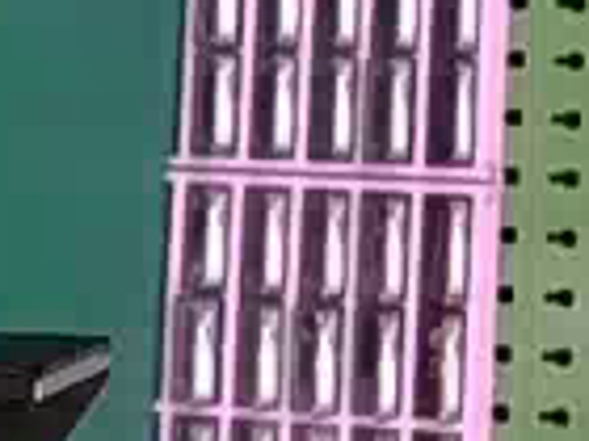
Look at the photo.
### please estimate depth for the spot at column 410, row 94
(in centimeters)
61.0 centimeters

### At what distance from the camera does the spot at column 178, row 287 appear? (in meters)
0.669 meters

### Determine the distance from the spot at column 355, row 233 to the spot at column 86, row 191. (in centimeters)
17.1 centimeters

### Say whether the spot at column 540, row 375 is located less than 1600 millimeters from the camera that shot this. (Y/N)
Y

